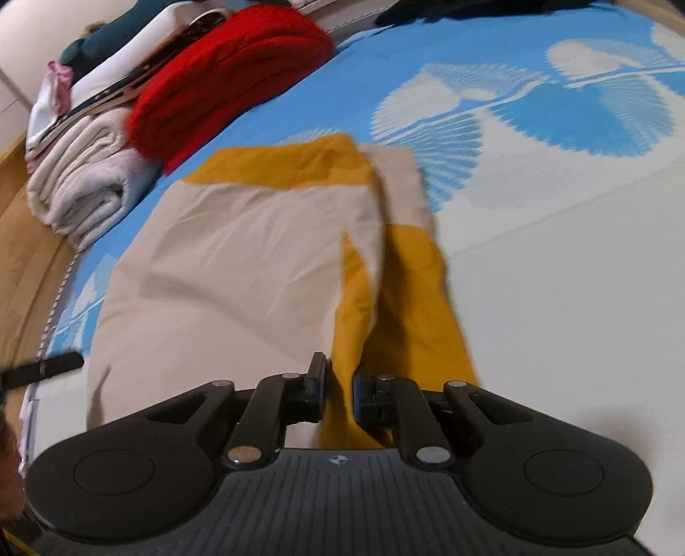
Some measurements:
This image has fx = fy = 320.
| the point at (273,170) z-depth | 24.5 cm |
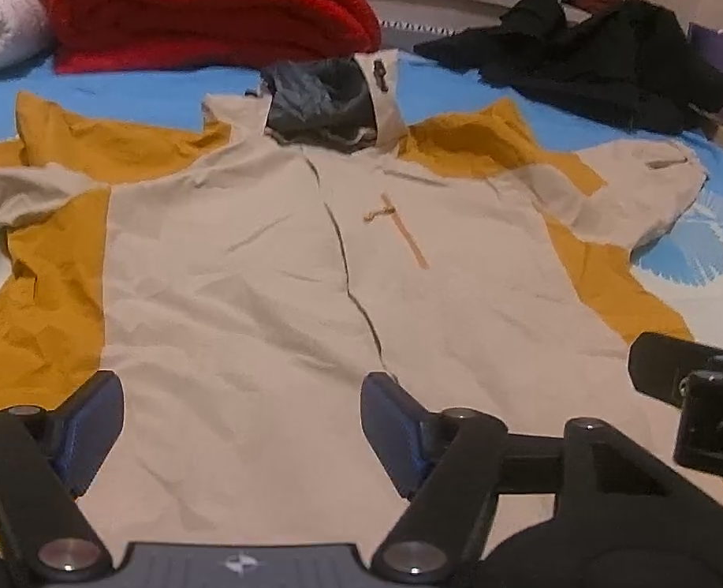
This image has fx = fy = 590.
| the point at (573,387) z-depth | 45.6 cm |
